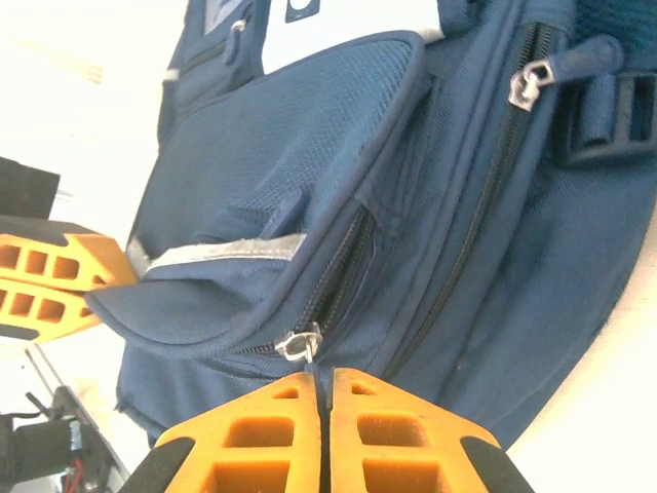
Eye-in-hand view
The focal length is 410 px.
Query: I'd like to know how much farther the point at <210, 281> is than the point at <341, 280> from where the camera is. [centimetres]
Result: 2.8 centimetres
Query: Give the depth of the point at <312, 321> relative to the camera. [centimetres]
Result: 11.8 centimetres
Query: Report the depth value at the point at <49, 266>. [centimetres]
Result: 18.4 centimetres
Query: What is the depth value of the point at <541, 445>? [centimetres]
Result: 19.0 centimetres
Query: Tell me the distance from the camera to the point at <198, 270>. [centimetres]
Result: 15.0 centimetres
